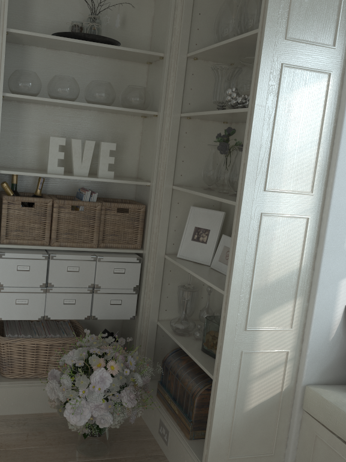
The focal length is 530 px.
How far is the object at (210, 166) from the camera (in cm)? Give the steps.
Edges: (215, 146), (207, 186)
True size ~ 23.1 cm
Size in pixels = sqrt((215 - 207)**2 + (186 - 146)**2) = 41 px
Depth = focal length * true size / size in pixels = 530 * 23.1 / 41 = 298.6 cm
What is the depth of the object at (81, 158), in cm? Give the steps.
Edges: (48, 155), (114, 161)
True size ~ 38.4 cm
Size in pixels = sqrt((114 - 48)**2 + (161 - 155)**2) = 66 px
Depth = focal length * true size / size in pixels = 530 * 38.4 / 66 = 308.4 cm
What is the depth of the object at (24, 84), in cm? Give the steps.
Edges: (7, 82), (41, 82)
True size ~ 18.7 cm
Size in pixels = 41 - 7 = 34 px
Depth = focal length * true size / size in pixels = 530 * 18.7 / 34 = 291.5 cm
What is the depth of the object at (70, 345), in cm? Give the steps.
Edges: (63, 320), (59, 358)
True size ~ 24.1 cm
Size in pixels = sqrt((63 - 59)**2 + (358 - 320)**2) = 38 px
Depth = focal length * true size / size in pixels = 530 * 24.1 / 38 = 336.1 cm
